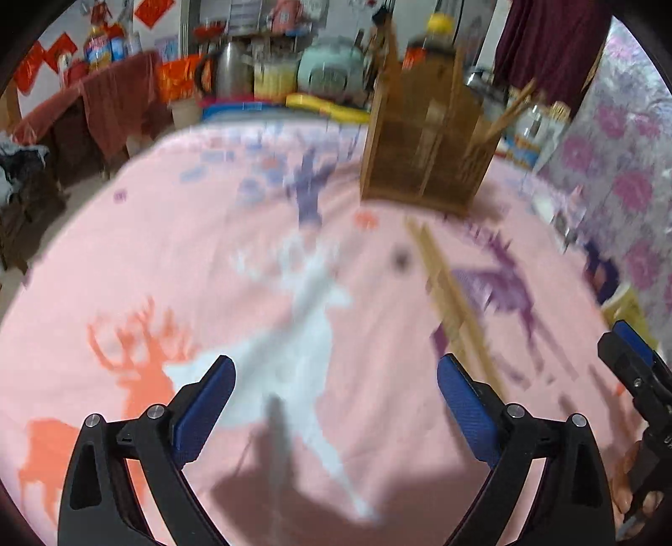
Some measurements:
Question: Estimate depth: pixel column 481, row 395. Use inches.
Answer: Roughly 3.0 inches from the viewpoint.

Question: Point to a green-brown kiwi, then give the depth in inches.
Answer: There isn't a green-brown kiwi in this view.

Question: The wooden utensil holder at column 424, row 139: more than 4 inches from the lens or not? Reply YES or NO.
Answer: YES

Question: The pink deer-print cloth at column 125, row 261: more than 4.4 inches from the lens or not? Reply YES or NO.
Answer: YES

